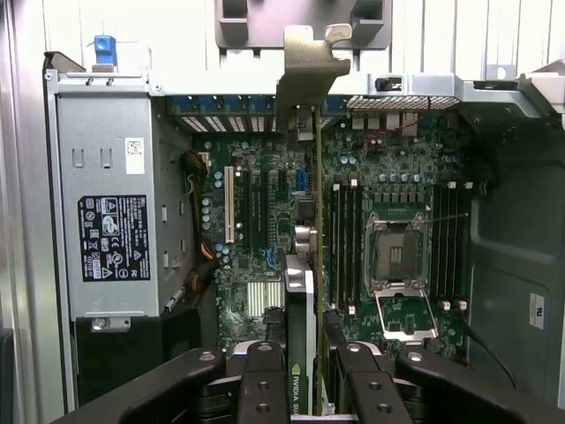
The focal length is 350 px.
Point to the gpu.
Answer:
(298, 299)

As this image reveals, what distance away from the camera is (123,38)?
401mm

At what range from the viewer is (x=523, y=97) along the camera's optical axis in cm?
27.5

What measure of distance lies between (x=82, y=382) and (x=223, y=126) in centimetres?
25.6

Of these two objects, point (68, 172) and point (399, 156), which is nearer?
point (68, 172)

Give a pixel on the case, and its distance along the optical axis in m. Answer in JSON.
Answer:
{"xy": [425, 84], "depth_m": 0.255}

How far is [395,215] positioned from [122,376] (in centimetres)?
32.3

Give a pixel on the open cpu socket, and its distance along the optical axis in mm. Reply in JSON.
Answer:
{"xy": [393, 255], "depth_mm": 417}

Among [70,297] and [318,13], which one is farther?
[318,13]

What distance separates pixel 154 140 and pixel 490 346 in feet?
1.337

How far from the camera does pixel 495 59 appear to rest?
424 mm

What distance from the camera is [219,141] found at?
39.7 centimetres

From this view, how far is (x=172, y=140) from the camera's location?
1.018 feet

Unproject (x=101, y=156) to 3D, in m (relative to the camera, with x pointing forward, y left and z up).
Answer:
(0.251, 0.131, 0.043)

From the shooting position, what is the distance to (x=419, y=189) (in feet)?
1.354

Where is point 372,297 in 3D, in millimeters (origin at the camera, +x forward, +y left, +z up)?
(419, -110, -98)

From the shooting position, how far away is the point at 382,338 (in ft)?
1.386

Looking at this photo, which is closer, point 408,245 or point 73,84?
point 73,84

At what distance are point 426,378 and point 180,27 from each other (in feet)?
1.432

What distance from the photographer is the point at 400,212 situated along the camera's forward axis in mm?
414
